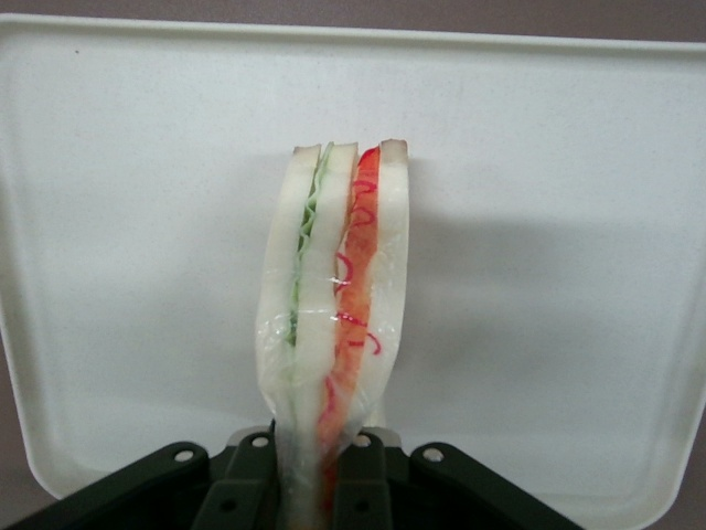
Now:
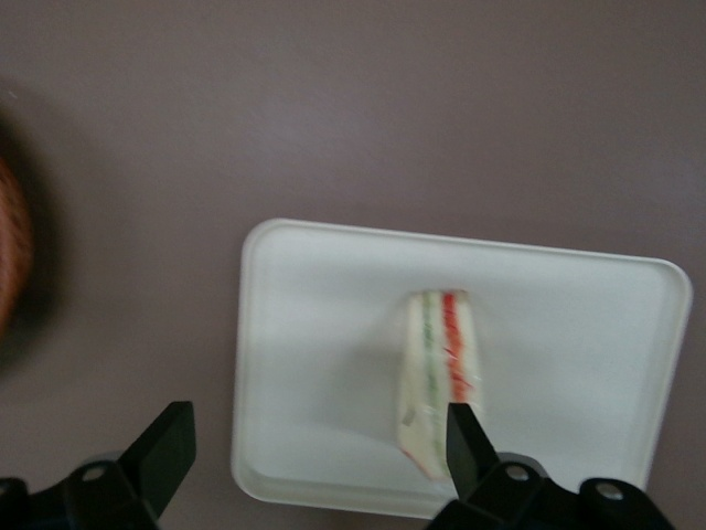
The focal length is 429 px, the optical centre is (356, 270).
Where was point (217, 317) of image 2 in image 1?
out of view
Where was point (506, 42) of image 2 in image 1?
out of view
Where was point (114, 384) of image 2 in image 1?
out of view
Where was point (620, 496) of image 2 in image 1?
on the gripper
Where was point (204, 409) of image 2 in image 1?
out of view
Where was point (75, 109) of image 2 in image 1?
out of view
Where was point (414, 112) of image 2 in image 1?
out of view
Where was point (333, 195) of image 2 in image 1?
out of view
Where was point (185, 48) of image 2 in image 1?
out of view
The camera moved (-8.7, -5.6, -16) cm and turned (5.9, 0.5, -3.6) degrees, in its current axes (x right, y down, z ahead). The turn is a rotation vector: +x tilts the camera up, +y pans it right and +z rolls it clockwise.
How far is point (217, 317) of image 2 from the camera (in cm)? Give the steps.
Match in image 1: out of view, so can't triangulate
Depth by eye ~ 38.3 cm
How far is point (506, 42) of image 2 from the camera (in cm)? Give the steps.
Match in image 1: out of view, so can't triangulate
Depth by eye ~ 33.5 cm
